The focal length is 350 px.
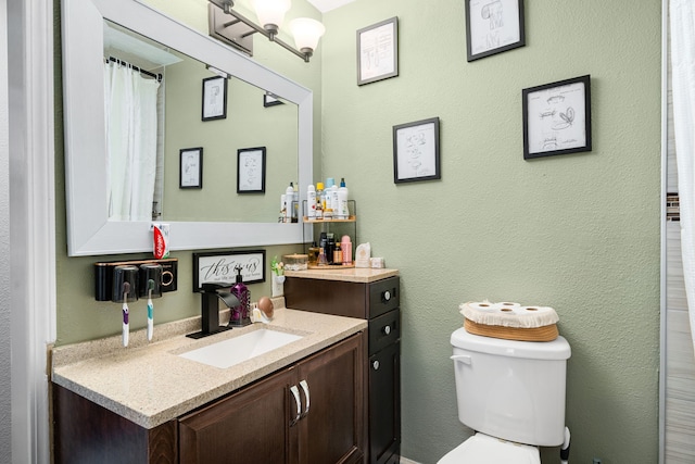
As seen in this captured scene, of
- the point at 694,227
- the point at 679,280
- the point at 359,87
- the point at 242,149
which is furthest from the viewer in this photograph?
the point at 359,87

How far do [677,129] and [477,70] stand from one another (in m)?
0.82

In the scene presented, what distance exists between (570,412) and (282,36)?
226 cm

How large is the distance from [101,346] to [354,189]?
137 centimetres

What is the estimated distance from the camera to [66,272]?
1.08 meters

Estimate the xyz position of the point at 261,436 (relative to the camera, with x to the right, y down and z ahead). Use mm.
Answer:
(-255, 604, 1040)

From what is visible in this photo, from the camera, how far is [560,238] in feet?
4.88

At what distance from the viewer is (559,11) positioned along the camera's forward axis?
1.48 meters

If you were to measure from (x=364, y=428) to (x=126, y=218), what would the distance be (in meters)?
1.29

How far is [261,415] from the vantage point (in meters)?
1.04

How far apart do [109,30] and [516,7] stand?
1.63 m

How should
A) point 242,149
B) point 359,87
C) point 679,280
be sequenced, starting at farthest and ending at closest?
point 359,87 > point 242,149 > point 679,280

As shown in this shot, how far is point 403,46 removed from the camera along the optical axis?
73.5 inches

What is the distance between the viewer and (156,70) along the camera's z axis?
4.39ft

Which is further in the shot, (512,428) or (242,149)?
(242,149)

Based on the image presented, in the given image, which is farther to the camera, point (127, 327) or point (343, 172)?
point (343, 172)

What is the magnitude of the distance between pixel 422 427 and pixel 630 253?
4.07 feet

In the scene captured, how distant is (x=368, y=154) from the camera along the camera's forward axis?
1.98 metres

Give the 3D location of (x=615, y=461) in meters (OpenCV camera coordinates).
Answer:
(1.06, 0.91, 1.39)

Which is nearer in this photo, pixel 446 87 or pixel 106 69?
pixel 106 69

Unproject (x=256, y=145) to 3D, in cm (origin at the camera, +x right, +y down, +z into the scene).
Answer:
(-45, -43, 176)

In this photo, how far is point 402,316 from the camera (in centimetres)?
189

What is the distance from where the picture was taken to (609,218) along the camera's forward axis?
1395 millimetres
